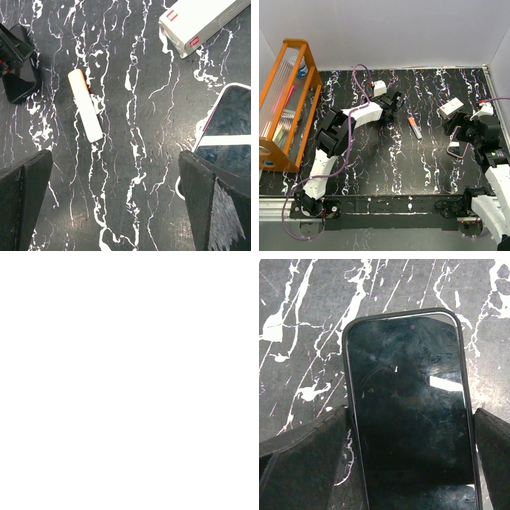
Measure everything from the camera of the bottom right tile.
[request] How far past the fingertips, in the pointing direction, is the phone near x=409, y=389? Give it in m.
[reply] approx. 0.005 meters
